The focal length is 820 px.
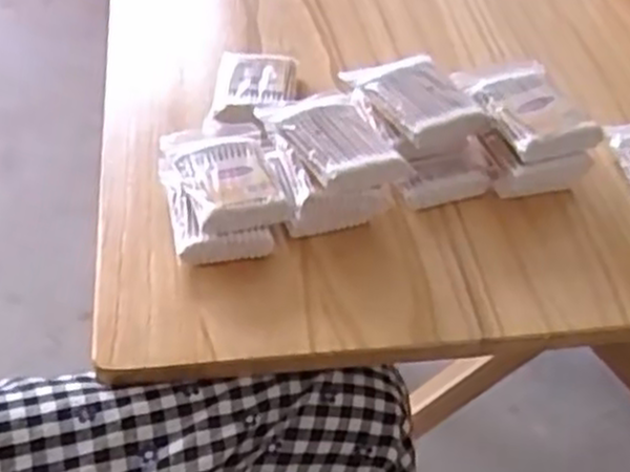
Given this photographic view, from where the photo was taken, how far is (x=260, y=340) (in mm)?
448

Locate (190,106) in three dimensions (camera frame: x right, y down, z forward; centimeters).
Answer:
(-9.2, -9.4, 61.4)

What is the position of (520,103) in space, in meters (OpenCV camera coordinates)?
(0.129, -0.082, 0.536)

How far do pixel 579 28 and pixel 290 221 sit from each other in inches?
14.77

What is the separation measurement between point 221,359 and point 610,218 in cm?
26.6

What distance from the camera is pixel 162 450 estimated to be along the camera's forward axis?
1.346ft

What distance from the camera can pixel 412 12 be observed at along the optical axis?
2.529 feet

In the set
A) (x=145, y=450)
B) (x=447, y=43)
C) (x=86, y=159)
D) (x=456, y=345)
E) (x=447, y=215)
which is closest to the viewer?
(x=145, y=450)

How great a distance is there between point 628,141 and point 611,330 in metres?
0.158

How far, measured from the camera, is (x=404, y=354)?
1.477 ft

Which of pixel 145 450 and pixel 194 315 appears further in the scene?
pixel 194 315

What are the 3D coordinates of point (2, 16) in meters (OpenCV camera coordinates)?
(-0.682, -0.473, 1.822)

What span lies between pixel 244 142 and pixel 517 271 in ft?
0.622

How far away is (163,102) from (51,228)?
2.463ft

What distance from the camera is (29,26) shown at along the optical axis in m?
1.768

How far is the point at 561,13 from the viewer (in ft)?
2.481

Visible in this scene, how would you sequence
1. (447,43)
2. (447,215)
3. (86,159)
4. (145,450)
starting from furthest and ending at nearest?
(86,159) > (447,43) > (447,215) > (145,450)

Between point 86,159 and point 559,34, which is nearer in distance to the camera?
point 559,34

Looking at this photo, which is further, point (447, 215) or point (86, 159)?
point (86, 159)

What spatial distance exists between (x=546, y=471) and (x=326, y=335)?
665 millimetres

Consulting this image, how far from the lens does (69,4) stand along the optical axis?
1.819 metres

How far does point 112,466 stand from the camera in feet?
1.307

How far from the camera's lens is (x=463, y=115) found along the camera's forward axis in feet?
1.754
